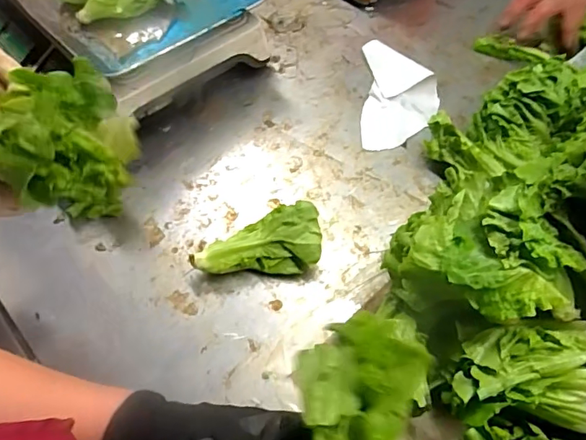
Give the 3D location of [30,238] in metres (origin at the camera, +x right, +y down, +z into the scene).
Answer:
(-0.290, 0.020, 0.553)

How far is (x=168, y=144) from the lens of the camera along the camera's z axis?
2.062 feet

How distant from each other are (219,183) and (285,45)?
0.26m

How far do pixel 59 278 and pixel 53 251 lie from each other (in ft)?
0.12

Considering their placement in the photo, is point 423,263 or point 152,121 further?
point 152,121

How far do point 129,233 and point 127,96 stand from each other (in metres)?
0.15

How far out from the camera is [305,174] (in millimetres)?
601

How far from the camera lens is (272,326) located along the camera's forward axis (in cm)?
49.7

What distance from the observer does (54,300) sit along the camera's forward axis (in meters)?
0.51

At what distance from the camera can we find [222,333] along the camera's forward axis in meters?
0.49

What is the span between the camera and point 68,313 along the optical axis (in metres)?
0.50

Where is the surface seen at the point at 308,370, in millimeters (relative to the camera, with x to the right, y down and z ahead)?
(11, 104, 339)

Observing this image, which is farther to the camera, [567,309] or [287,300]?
[287,300]

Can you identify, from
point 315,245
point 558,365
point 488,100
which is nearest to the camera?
point 558,365

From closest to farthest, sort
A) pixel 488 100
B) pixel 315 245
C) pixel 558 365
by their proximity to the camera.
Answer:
pixel 558 365, pixel 315 245, pixel 488 100

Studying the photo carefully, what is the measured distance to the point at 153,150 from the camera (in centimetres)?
62.1

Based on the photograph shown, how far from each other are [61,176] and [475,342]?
351mm

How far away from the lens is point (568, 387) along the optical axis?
1.261 ft

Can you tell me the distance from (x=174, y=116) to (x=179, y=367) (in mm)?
325

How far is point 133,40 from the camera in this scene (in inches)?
23.09

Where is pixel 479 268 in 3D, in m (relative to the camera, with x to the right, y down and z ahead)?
(0.153, 0.039, 0.401)

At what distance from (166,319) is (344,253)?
7.82 inches

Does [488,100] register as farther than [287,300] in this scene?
Yes
